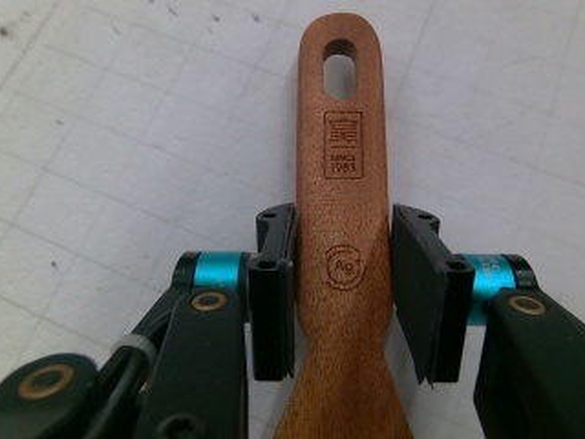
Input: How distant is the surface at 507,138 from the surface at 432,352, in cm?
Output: About 8.3 cm.
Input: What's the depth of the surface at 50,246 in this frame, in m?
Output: About 0.122 m.
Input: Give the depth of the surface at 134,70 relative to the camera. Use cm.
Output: About 13.6 cm.
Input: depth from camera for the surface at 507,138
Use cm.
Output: About 12.4 cm.
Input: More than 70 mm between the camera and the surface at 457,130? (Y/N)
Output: Y.
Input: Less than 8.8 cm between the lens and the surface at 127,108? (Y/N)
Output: N.
